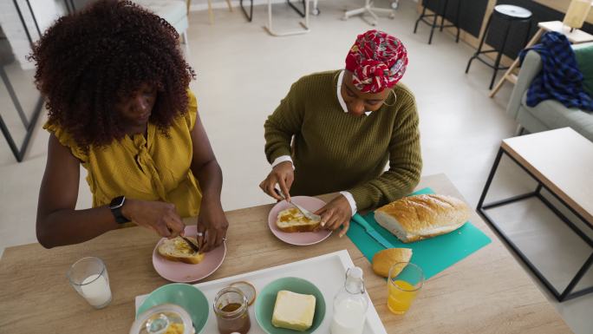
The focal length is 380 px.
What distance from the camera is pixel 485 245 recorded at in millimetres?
1157

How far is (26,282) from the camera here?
102 centimetres

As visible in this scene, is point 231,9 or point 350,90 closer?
point 350,90

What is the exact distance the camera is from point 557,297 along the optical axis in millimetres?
1929

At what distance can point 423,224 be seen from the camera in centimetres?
116

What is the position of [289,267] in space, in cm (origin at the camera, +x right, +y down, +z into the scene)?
(-2, 29, 107)

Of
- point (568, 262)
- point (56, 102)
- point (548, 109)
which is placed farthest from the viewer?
point (548, 109)

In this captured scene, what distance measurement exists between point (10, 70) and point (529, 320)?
3.60 m

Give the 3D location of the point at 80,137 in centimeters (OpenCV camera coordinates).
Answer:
(-59, -8, 103)

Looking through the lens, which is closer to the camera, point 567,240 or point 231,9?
point 567,240

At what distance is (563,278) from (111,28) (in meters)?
2.38

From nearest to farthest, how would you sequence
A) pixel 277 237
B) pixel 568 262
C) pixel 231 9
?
pixel 277 237 < pixel 568 262 < pixel 231 9

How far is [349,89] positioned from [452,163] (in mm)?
1905

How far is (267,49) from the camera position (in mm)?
4324

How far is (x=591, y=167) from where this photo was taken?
75.7 inches

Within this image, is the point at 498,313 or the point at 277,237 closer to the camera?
the point at 498,313

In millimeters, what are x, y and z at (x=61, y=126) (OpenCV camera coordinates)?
(-640, -111, 1027)

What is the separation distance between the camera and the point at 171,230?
40.7 inches

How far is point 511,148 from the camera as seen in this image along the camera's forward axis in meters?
2.07

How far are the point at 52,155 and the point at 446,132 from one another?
2.86m

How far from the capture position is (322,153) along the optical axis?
1479 mm

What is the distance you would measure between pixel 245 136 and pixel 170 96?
1.95m

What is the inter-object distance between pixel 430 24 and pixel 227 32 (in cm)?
256
